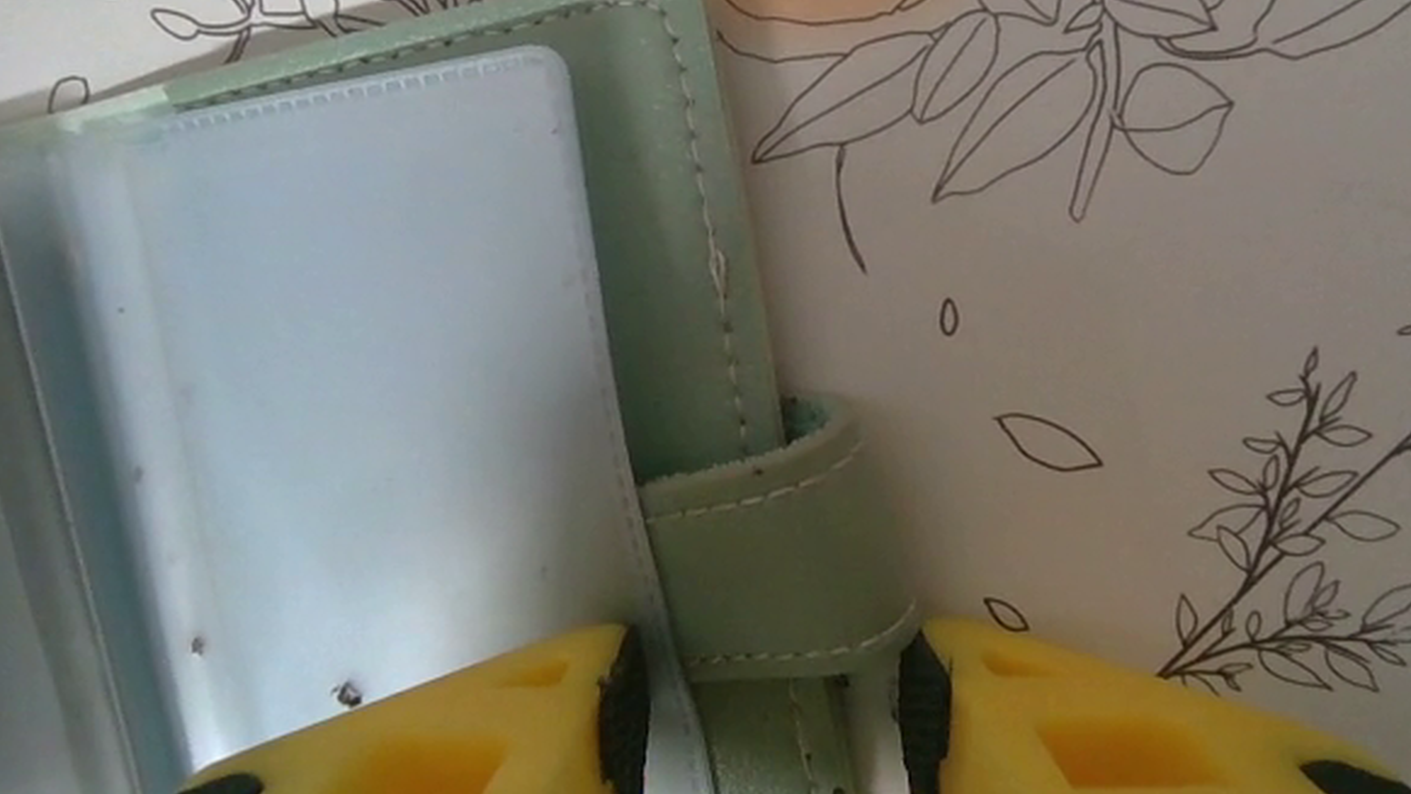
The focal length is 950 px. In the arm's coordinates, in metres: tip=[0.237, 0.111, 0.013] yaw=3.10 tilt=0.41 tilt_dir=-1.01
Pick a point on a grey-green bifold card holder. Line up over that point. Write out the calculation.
Grey-green bifold card holder: pixel (763, 508)
Where the gripper would land: (774, 664)
Error right in the picture ≈ 0.000 m
Error up in the picture ≈ 0.017 m
Picture right, in the arm's axes = (cos(yaw), sin(yaw)) = (cos(3.10), sin(3.10)) = (-0.999, 0.042)
Picture up, in the arm's axes = (-sin(yaw), cos(yaw)) = (-0.042, -0.999)
Move = error right * picture right + error up * picture up = 0.000 * (-0.999, 0.042) + 0.017 * (-0.042, -0.999) = (-0.001, -0.017) m
Goal = tip + move = (0.237, 0.111) + (-0.001, -0.017) = (0.236, 0.094) m
Length of the move = sqrt((-0.001)^2 + (-0.017)^2) = 0.017 m
Lined up to begin with (within 0.02 m)? 0.017 < 0.02, so yes
